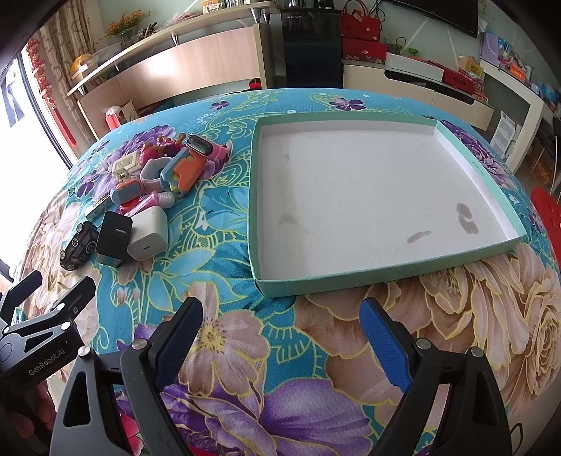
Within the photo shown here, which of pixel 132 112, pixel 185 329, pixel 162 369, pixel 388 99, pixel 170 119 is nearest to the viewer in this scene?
pixel 162 369

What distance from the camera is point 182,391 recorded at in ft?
0.380

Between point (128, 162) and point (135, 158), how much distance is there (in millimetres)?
16

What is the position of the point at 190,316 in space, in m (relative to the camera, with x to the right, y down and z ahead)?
(-0.044, 0.037, 0.095)

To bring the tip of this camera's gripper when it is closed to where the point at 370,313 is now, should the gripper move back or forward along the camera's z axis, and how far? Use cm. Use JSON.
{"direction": "back", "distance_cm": 3.2}

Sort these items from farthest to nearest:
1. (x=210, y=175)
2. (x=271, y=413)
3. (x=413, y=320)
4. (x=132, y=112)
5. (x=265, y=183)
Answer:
(x=132, y=112) → (x=210, y=175) → (x=265, y=183) → (x=413, y=320) → (x=271, y=413)

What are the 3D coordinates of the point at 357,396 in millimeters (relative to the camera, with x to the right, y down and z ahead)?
(51, 102, 107)

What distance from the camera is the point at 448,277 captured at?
141 millimetres

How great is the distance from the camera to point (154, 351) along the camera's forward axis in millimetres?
64

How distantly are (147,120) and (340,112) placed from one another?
1.522 ft

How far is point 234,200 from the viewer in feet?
0.701

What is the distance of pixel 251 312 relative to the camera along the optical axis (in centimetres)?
14.9

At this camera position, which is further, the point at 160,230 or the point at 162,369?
the point at 160,230

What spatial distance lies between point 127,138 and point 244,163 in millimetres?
367

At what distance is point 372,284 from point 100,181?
45.3cm

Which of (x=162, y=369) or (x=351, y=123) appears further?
(x=351, y=123)

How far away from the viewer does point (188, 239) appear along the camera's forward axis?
0.191 m

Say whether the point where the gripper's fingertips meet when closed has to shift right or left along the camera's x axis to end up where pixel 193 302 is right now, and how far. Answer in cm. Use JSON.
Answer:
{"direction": "left", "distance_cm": 4.6}

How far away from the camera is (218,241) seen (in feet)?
0.609

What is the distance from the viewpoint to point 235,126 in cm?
30.7

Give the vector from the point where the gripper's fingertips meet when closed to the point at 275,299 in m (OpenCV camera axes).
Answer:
(-0.004, 0.006, 0.024)

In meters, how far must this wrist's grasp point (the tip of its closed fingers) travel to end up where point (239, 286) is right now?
0.045

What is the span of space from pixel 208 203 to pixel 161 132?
0.274 metres

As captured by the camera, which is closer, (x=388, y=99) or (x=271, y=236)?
(x=271, y=236)

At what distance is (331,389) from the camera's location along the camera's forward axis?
0.371ft

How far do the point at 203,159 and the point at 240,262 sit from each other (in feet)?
0.514

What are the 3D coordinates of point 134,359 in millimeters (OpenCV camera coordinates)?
(-53, 43, 56)
